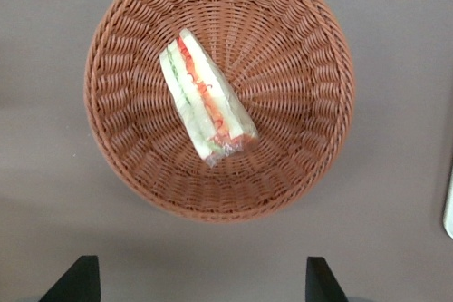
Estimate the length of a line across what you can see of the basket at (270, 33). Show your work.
Actual span ≈ 28.6 cm
Edge pixels: (85, 87), (353, 87)
Span in the image = 353 − 85 = 268 px
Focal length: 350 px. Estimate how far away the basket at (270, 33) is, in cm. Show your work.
Distance from the camera = focal length × actual span ÷ span in the image = 350 × 28.6 ÷ 268 = 37.4 cm
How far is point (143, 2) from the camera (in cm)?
36.2
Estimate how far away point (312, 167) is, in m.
0.40
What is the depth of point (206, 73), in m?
0.35
